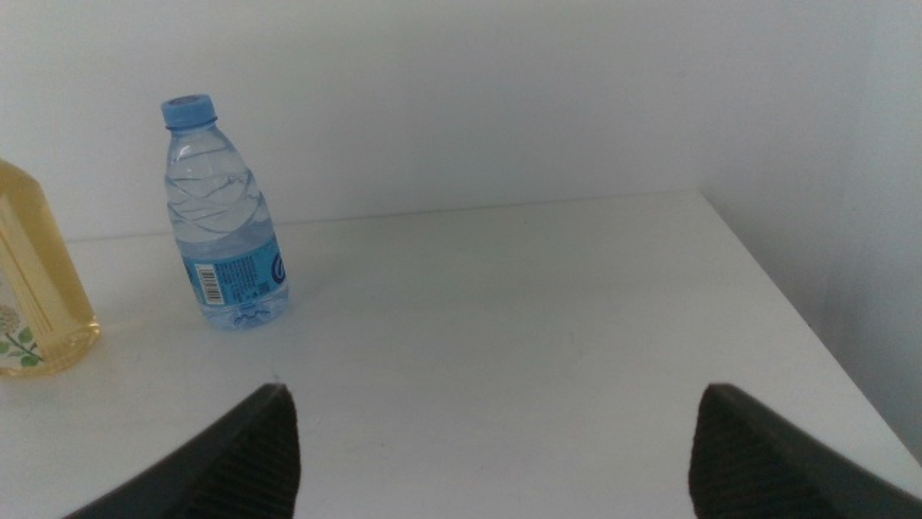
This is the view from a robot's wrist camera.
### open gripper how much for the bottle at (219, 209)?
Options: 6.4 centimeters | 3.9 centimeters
6.4 centimeters

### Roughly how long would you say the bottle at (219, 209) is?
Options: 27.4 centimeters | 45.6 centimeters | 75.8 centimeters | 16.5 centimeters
16.5 centimeters

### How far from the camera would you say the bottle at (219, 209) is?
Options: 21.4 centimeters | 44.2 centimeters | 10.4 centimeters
44.2 centimeters

